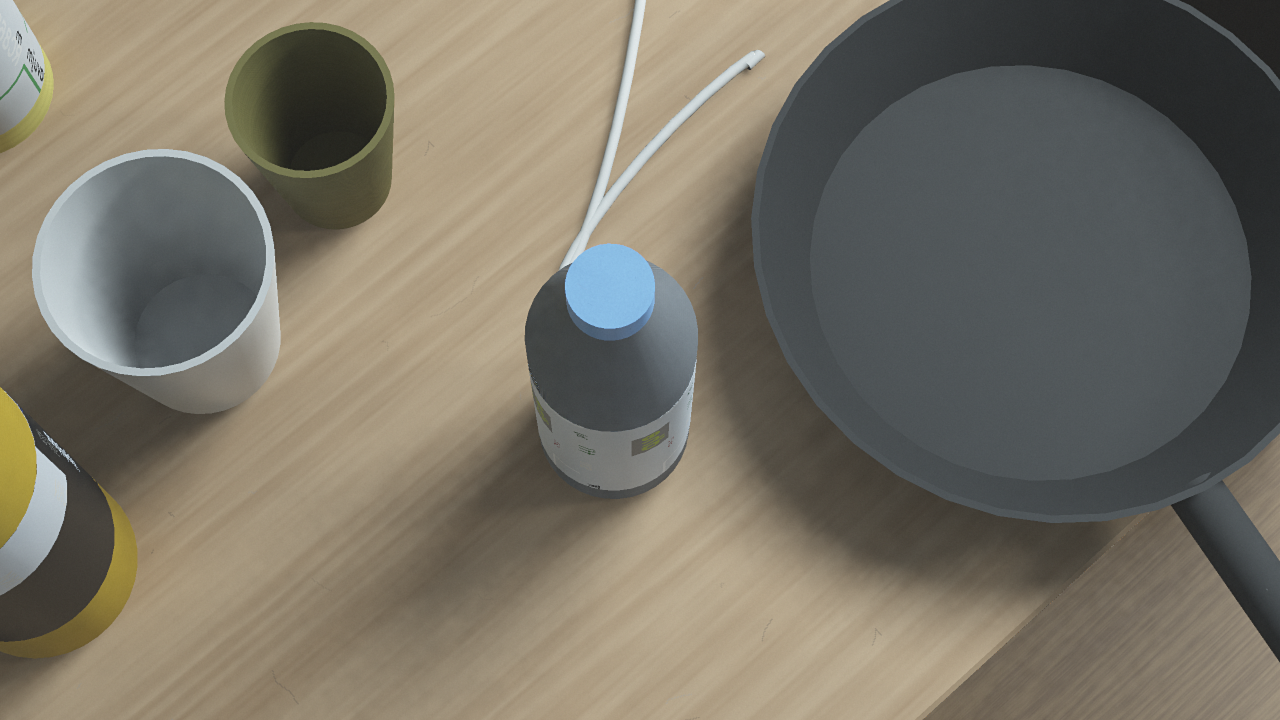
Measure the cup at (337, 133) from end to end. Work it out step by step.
True span ~ 8.6 cm
Endpoints: (258, 40), (388, 192)
Apparent span = sqrt((388 - 258)**2 + (192 - 40)**2) = 200 px
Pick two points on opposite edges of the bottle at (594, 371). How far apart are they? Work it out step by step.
True span ~ 5.8 cm
Endpoints: (529, 371), (694, 371)
Apparent span = 694 - 529 = 165 px
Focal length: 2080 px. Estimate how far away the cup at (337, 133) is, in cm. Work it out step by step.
Distance from the camera = focal length * true span / apparent span = 2080 * 8.6 / 200 = 89.4 cm
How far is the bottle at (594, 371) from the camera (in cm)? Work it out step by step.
Distance from the camera = focal length * true span / apparent span = 2080 * 5.8 / 165 = 73.1 cm
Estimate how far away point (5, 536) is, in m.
0.688
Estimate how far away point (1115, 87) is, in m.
0.902
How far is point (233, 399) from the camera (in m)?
0.848
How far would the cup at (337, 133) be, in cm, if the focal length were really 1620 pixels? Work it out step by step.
Distance from the camera = focal length * true span / apparent span = 1620 * 8.6 / 200 = 69.7 cm
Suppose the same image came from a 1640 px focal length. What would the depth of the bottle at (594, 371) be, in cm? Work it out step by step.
Distance from the camera = focal length * true span / apparent span = 1640 * 5.8 / 165 = 57.6 cm
